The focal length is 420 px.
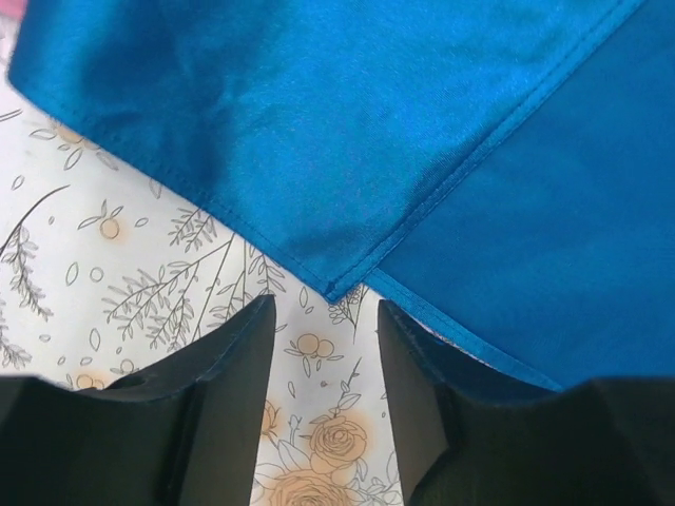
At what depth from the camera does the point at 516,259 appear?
0.16 meters

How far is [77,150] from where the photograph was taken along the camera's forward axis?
0.17 m

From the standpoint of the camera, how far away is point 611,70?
0.476 feet

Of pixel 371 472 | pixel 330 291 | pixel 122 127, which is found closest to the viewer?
pixel 122 127

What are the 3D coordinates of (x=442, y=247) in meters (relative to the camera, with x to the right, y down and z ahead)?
(0.045, -0.004, 0.165)

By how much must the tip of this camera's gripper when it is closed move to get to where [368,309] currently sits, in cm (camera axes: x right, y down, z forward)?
(1.8, 0.4, 2.6)

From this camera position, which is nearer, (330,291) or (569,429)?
(569,429)

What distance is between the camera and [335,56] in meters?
0.15

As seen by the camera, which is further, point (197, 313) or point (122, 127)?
point (197, 313)

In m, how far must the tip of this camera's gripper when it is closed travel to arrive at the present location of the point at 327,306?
0.03

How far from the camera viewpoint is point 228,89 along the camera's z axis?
15.2 cm

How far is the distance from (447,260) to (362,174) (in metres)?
0.05

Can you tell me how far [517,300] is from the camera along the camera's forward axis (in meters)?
0.17

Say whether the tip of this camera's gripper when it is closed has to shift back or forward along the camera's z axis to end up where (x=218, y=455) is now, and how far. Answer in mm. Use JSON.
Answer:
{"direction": "back", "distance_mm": 69}

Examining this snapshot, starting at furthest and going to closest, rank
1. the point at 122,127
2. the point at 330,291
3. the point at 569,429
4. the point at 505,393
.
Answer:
the point at 330,291 → the point at 122,127 → the point at 505,393 → the point at 569,429

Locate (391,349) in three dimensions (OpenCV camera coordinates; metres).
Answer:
(0.018, 0.027, 0.120)

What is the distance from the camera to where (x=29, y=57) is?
0.446ft

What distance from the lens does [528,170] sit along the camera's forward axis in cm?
15.6

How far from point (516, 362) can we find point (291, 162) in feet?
0.41

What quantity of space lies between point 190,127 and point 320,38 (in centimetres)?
5.8

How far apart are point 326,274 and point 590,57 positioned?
12.5 centimetres

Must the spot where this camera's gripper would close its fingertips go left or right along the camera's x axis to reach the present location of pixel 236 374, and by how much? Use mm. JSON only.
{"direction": "left", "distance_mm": 20}

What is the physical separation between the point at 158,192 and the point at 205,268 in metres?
0.04

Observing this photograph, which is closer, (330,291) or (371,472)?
(330,291)

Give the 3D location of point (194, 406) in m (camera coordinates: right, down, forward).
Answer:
(-0.021, 0.024, 0.066)

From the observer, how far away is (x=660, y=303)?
165 millimetres

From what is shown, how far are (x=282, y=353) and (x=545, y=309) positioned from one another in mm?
113
